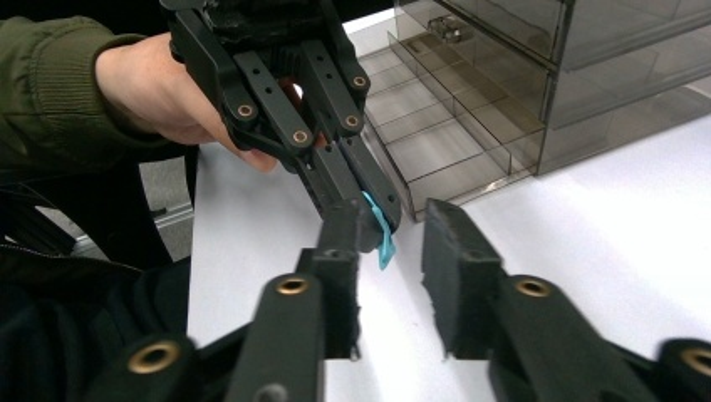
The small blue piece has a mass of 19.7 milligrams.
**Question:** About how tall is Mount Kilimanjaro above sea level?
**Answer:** About 5,895 metres

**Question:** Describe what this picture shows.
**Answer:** A person in an olive green sleeve holds a black gripper pinching a small blue piece over a white table, beside a clear plastic drawer unit with an open drawer, while another black gripper reaches in from the bottom of the view.

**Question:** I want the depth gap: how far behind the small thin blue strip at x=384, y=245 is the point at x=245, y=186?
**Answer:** Approx. 141 millimeters

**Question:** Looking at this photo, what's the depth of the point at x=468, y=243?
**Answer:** Approx. 73 millimeters

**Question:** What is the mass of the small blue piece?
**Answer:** The small blue piece has a mass of 19.7 milligrams.

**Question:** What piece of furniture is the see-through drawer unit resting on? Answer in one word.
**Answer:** Table

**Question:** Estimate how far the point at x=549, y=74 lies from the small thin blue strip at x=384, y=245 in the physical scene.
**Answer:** Approx. 122 millimeters

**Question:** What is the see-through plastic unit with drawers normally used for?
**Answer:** Storing and sorting small items

